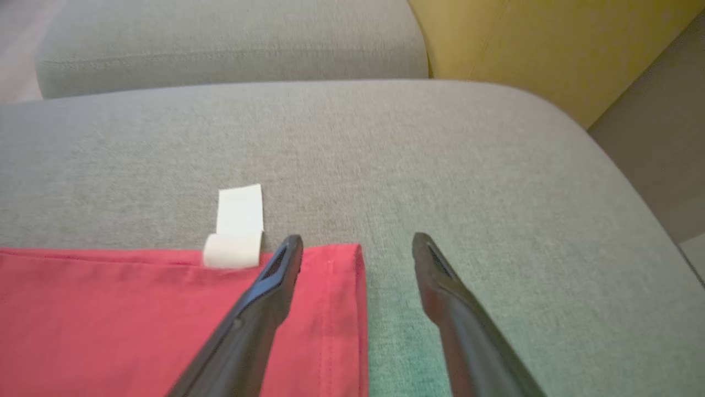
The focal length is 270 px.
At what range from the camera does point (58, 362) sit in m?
0.109

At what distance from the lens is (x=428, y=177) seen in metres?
0.192

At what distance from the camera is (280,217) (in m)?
0.162

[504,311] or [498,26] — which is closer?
[504,311]

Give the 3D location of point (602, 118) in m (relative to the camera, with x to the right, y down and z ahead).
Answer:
(0.434, -0.177, 0.453)

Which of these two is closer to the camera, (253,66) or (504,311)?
(504,311)

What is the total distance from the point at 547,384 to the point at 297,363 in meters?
0.122

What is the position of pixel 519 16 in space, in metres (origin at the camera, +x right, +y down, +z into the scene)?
(0.195, -0.239, 0.307)

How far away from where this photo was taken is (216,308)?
0.127 m

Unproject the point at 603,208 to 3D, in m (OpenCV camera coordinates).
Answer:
(0.193, -0.010, 0.202)

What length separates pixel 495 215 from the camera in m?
0.180

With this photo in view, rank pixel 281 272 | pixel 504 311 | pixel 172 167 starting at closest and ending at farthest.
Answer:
pixel 281 272, pixel 504 311, pixel 172 167

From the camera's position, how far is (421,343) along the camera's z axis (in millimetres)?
133

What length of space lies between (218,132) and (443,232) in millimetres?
177

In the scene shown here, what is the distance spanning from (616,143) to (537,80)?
0.689ft

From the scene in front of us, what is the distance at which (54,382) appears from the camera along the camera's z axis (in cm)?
10.6

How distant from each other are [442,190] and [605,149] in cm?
48.3

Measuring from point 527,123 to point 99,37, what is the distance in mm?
506

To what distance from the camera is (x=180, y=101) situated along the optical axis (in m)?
0.228

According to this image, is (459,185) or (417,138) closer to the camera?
(459,185)

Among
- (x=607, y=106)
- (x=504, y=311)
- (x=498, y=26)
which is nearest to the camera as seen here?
(x=504, y=311)

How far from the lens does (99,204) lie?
0.516 feet

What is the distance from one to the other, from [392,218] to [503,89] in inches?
9.48
